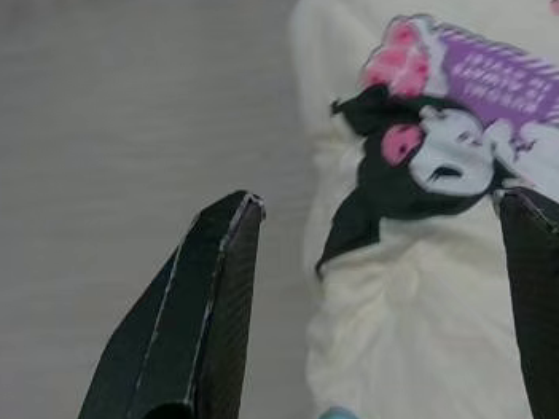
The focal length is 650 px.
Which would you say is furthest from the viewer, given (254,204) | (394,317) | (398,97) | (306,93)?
(306,93)

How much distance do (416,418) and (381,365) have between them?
42mm

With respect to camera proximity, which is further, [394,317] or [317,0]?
[317,0]

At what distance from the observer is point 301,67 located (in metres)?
0.640

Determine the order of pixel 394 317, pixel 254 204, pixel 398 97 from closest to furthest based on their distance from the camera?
pixel 254 204
pixel 394 317
pixel 398 97

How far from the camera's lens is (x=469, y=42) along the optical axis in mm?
520

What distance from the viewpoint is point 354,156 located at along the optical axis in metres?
0.522

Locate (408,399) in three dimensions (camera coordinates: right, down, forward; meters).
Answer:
(0.075, 0.109, 0.384)

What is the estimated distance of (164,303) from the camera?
82mm

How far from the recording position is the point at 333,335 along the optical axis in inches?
18.14

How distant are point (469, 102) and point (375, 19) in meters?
0.134

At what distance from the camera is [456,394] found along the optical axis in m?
0.371

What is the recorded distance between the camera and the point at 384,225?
1.509 ft

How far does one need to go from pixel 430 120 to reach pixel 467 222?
9.7 cm

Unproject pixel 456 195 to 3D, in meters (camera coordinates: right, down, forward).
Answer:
(0.123, -0.010, 0.445)

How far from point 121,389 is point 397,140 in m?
0.435

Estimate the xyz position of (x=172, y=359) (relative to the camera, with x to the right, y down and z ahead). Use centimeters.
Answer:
(-1.2, 1.6, 7.5)

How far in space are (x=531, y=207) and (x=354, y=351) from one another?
33.7cm

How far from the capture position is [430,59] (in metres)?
0.521

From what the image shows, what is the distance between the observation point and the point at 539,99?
18.81 inches

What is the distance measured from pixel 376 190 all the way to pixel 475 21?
18.1 cm
